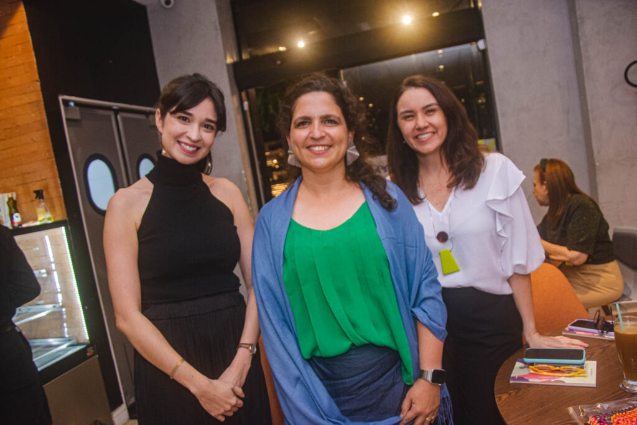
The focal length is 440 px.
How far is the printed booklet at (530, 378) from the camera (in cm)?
132.4
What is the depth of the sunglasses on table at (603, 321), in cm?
157.5
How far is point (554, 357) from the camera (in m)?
1.404
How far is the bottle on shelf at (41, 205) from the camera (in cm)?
305.3
